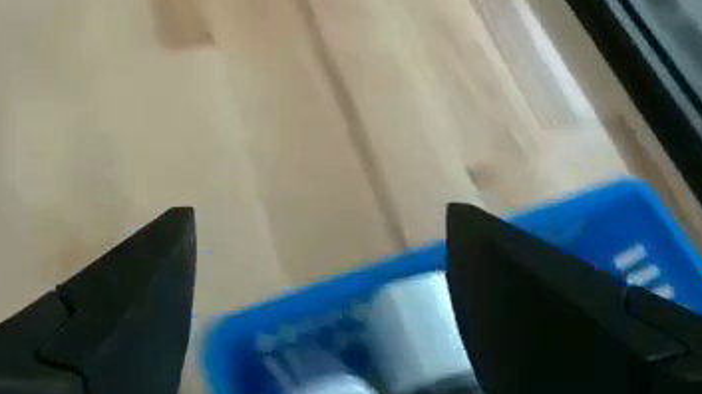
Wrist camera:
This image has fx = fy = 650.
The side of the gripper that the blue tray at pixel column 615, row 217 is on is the right.
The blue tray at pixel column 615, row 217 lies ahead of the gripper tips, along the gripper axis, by 9.0 cm.
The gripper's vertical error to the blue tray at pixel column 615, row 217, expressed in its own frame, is 4.5 cm down.
